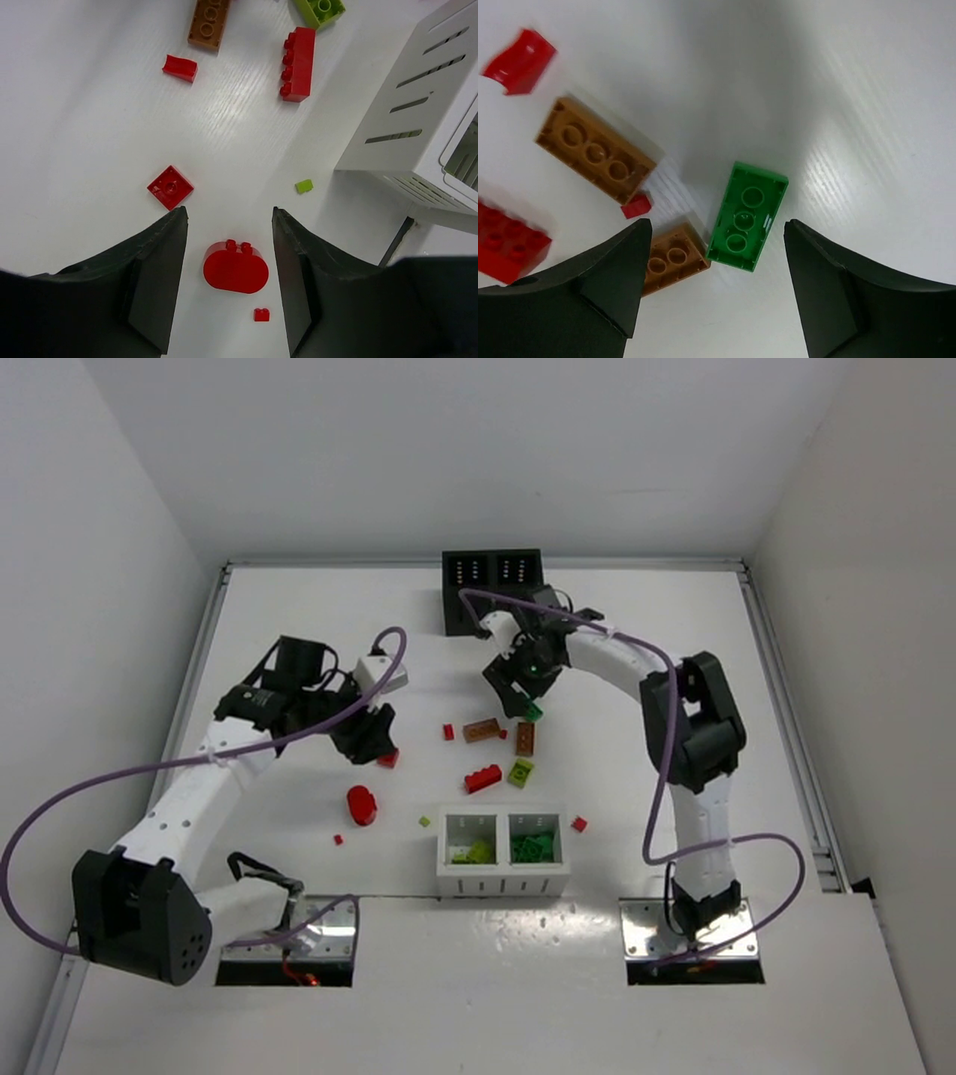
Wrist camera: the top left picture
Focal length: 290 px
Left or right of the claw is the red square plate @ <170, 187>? left
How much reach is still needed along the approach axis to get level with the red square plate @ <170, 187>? 9.3 centimeters
